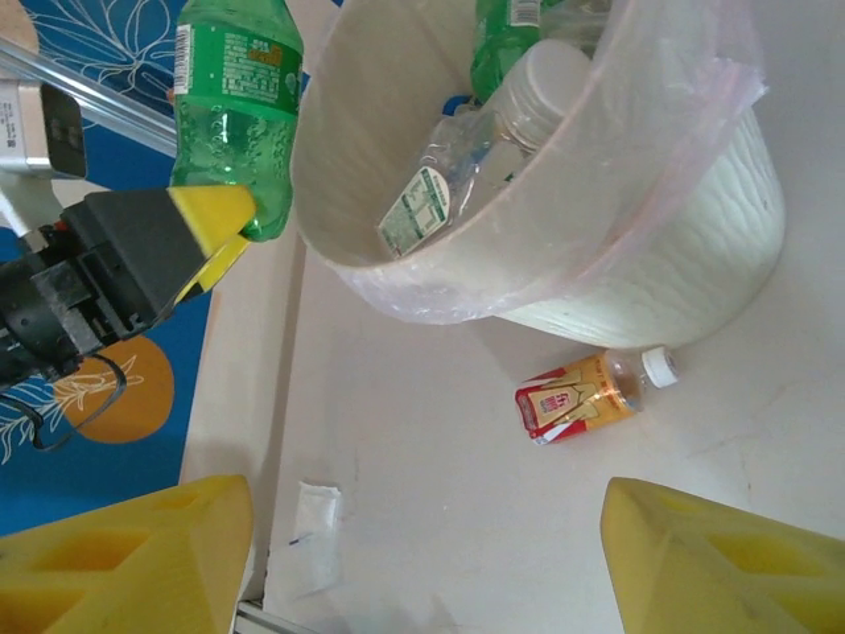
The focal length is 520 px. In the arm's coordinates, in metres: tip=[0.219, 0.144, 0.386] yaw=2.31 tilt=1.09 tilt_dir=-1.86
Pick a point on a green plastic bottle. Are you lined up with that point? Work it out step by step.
Green plastic bottle: at (239, 46)
Spot straight below the gripper: (824, 525)
Gap right in the image ≈ -0.114 m
Gap up in the image ≈ 0.204 m
Image right, in the arm's axes = (cos(yaw), sin(yaw)) = (cos(2.31), sin(2.31)) = (-0.674, 0.739)
Image up, in the arm's axes = (-sin(yaw), cos(yaw)) = (-0.739, -0.674)
Move = gap right × image right + gap up × image up = -0.114 × (-0.674, 0.739) + 0.204 × (-0.739, -0.674) = (-0.074, -0.222) m
Goal = tip + move = (0.219, 0.144) + (-0.074, -0.222) = (0.145, -0.078) m
Length of the move = √((-0.074)² + (-0.222)²) = 0.234 m
Lined up (within 0.02 m)? 0.234 ≥ 0.02, so no
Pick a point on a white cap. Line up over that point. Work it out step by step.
White cap: at (658, 363)
Spot straight below the gripper: (824, 525)
Gap right in the image ≈ -0.072 m
Gap up in the image ≈ 0.117 m
Image right, in the arm's axes = (cos(yaw), sin(yaw)) = (cos(2.31), sin(2.31)) = (-0.674, 0.739)
Image up, in the arm's axes = (-sin(yaw), cos(yaw)) = (-0.739, -0.674)
Move = gap right × image right + gap up × image up = -0.072 × (-0.674, 0.739) + 0.117 × (-0.739, -0.674) = (-0.038, -0.132) m
Goal = tip + move = (0.219, 0.144) + (-0.038, -0.132) = (0.181, 0.012) m
Length of the move = √((-0.038)² + (-0.132)²) = 0.137 m
Lined up already (within 0.02 m)? 0.137 ≥ 0.02, so no
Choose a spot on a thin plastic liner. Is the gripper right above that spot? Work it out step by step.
Thin plastic liner: at (676, 78)
Spot straight below the gripper: (824, 525)
Gap right in the image ≈ 0.034 m (measured parallel to the ground, though from here the point appears left of the landing spot)
Gap up in the image ≈ 0.159 m
Image right, in the arm's axes = (cos(yaw), sin(yaw)) = (cos(2.31), sin(2.31)) = (-0.674, 0.739)
Image up, in the arm's axes = (-sin(yaw), cos(yaw)) = (-0.739, -0.674)
Move = gap right × image right + gap up × image up = 0.034 × (-0.674, 0.739) + 0.159 × (-0.739, -0.674) = (-0.140, -0.082) m
Goal = tip + move = (0.219, 0.144) + (-0.140, -0.082) = (0.079, 0.062) m
Length of the move = √((-0.140)² + (-0.082)²) = 0.162 m
Lined up (within 0.02 m)? 0.162 ≥ 0.02, so no
